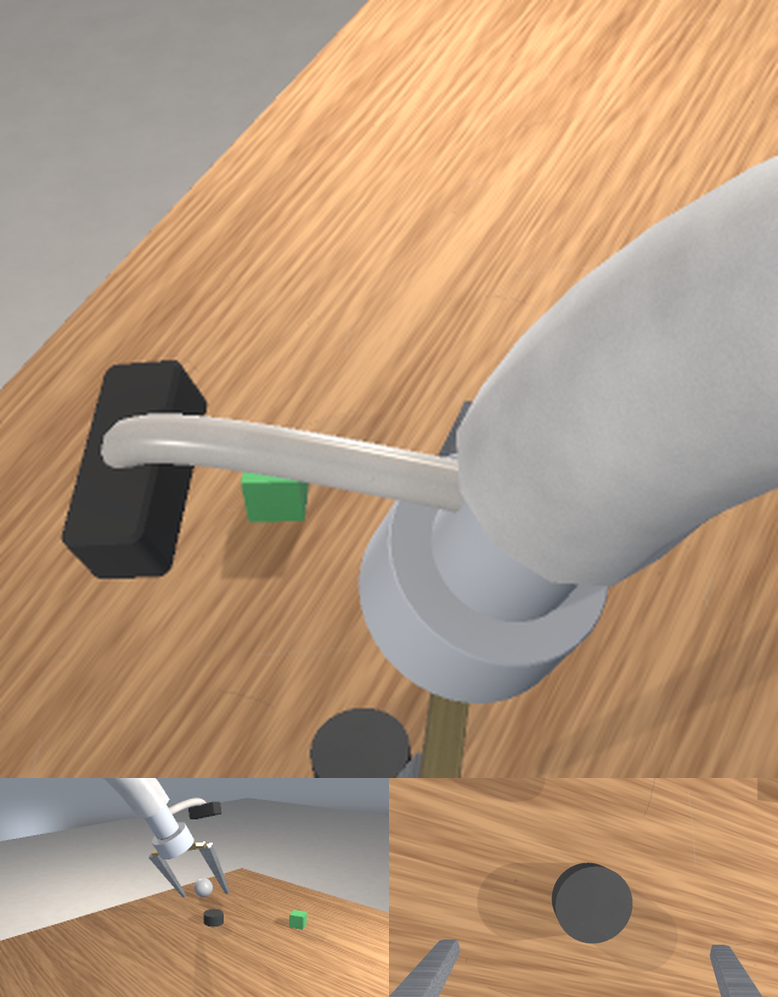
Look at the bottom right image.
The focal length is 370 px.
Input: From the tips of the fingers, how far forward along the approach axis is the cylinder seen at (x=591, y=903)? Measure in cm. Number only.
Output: 4.0
